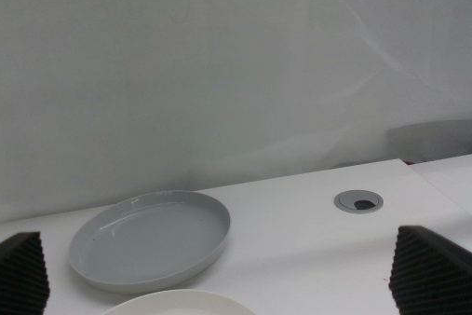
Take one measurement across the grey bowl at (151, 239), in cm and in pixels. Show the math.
True size ≈ 18.2 cm
Edge pixels: (69, 260), (230, 225)
Apparent size = √((230 - 69)² + (260 - 225)²) = 165 px
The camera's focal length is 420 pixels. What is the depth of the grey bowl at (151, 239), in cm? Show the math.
Depth = focal length × true size / apparent size = 420 × 18.2 / 165 = 46.3 cm
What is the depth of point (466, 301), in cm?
9.1
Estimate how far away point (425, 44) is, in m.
0.618
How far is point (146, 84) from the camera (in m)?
0.571
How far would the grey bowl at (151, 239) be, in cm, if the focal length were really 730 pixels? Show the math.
Depth = focal length × true size / apparent size = 730 × 18.2 / 165 = 80.5 cm
